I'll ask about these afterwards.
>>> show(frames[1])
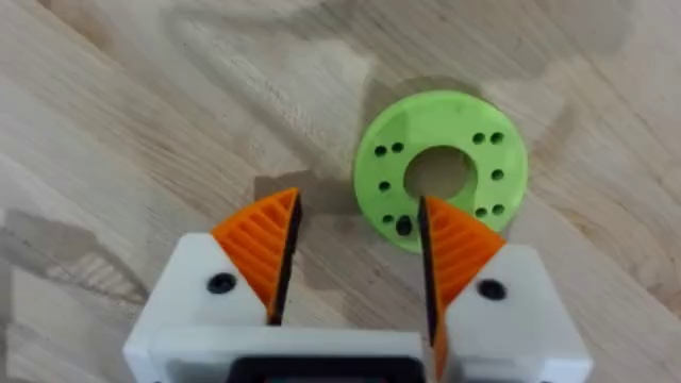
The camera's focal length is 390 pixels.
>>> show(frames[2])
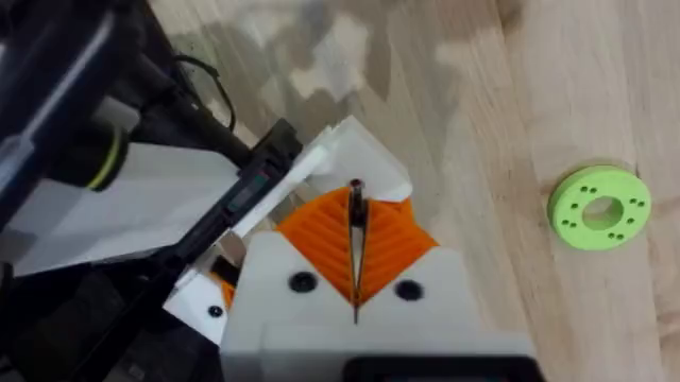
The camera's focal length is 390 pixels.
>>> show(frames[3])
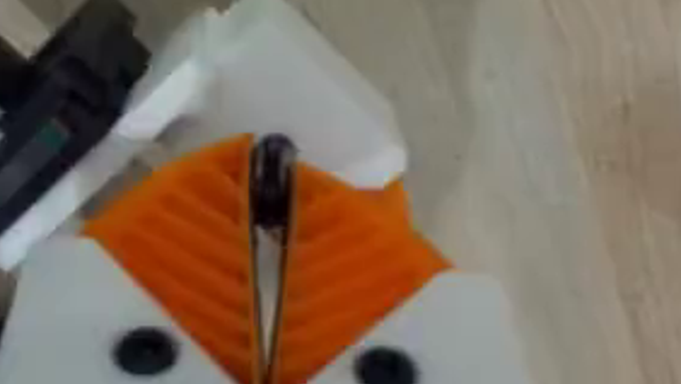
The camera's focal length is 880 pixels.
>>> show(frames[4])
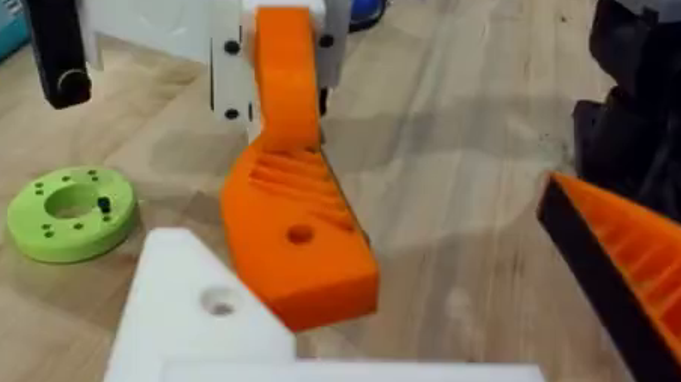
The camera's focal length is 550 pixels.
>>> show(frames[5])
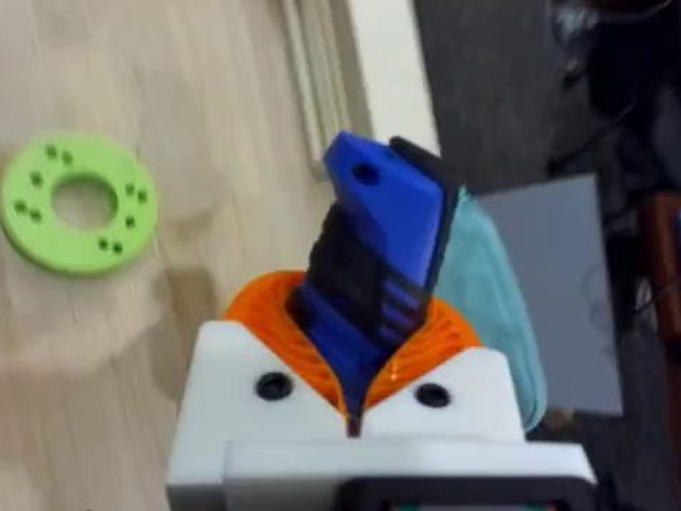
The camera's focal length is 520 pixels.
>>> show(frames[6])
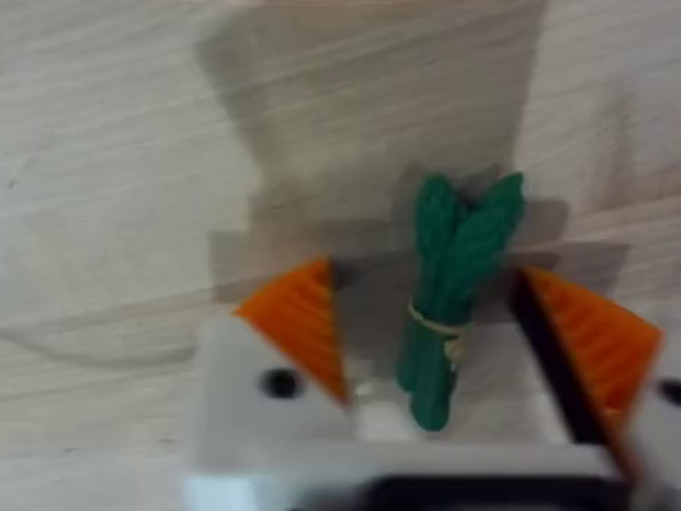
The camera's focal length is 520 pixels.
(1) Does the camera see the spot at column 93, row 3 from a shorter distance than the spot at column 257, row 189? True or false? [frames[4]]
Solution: False.
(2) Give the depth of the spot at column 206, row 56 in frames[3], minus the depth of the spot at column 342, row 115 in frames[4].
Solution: -347 millimetres.
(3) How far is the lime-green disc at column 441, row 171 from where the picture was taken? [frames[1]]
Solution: Around 215 millimetres.
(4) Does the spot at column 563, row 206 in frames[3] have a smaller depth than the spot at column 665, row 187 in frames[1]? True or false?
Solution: False.
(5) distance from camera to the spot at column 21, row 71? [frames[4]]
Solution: Around 558 millimetres.
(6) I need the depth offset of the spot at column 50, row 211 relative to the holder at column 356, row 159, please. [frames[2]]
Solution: Around -89 millimetres.
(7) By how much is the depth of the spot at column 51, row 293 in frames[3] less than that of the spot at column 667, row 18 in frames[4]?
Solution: 222 millimetres.
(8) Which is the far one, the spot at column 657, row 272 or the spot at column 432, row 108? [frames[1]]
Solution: The spot at column 657, row 272.
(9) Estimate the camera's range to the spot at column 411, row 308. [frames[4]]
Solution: Around 364 millimetres.
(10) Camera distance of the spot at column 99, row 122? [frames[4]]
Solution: Around 495 millimetres.
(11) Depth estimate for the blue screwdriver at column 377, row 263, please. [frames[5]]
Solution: Around 161 millimetres.
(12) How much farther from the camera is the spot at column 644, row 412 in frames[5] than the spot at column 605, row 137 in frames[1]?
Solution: 2394 millimetres.
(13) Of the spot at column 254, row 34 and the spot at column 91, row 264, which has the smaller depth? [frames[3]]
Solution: The spot at column 91, row 264.
